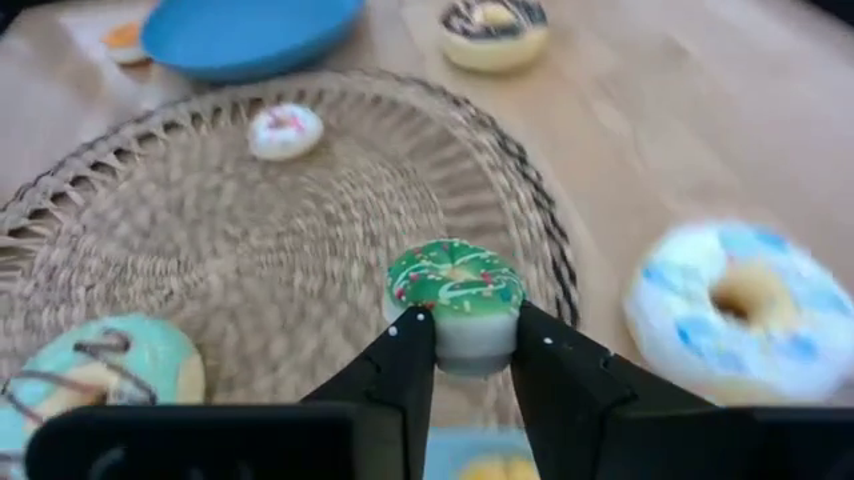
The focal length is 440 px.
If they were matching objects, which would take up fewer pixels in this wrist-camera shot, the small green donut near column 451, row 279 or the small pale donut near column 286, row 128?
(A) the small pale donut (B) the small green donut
A
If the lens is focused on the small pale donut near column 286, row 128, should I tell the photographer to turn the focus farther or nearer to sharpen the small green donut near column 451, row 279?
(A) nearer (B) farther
A
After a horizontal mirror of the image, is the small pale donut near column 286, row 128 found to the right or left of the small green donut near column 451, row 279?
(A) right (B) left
A
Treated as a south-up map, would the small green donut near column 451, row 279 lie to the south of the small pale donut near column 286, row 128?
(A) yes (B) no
B
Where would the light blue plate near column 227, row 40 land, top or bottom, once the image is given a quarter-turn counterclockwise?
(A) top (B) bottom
B
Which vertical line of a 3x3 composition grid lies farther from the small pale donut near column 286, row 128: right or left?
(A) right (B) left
A
